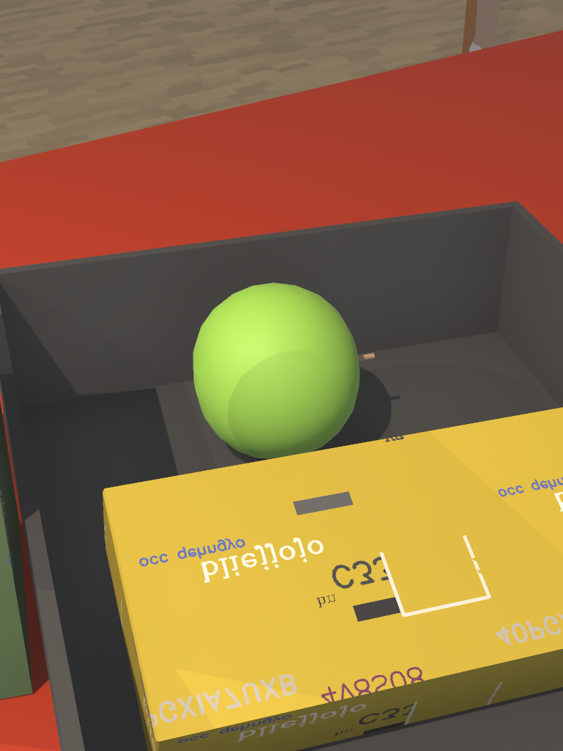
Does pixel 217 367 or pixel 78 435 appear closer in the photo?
pixel 217 367

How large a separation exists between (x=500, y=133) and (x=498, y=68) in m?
0.137

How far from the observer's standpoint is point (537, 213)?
0.747 meters

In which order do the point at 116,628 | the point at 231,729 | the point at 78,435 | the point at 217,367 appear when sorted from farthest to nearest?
the point at 78,435 > the point at 217,367 > the point at 116,628 > the point at 231,729

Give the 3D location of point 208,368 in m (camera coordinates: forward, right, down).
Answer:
(0.498, -0.030, -0.003)

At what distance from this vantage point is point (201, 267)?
552mm

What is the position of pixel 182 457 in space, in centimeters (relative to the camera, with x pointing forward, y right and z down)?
(53.3, -4.5, 3.7)

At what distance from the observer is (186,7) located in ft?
13.651

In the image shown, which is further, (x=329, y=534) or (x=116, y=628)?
(x=116, y=628)

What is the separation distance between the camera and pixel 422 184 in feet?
2.565

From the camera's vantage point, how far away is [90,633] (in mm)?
444

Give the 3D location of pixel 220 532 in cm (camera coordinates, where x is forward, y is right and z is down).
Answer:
(40.4, -2.1, 5.3)

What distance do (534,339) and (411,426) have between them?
8.1 centimetres

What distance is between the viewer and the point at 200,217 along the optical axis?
0.740 metres

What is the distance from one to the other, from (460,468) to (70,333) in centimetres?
21.0

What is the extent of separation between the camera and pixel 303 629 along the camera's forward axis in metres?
0.386

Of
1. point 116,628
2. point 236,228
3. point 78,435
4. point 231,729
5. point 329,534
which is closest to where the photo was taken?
point 231,729

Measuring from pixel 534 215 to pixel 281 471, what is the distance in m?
0.384

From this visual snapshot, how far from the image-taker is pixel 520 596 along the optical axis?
1.315ft

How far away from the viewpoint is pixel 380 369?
0.593 m

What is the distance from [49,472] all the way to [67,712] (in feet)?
0.695

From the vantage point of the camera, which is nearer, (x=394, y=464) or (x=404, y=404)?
(x=394, y=464)

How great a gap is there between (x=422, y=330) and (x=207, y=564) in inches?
9.78
